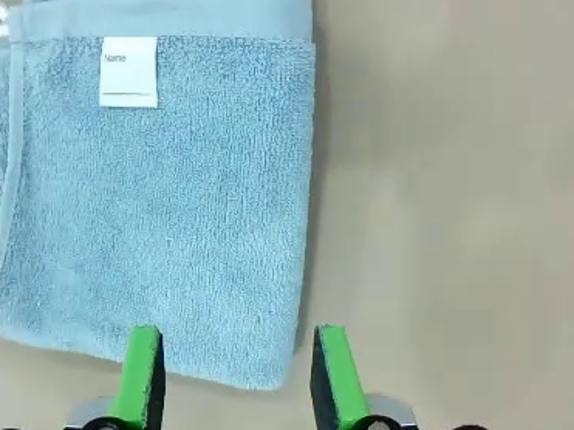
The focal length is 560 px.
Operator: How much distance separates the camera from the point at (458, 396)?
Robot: around 245 millimeters
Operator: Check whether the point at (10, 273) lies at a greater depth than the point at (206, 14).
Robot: yes
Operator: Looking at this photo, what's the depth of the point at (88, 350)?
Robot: around 271 millimeters
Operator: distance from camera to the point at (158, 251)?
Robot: around 256 millimeters
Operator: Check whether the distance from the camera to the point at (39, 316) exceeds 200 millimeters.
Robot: yes
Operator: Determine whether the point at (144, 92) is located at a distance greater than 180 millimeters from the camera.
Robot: yes
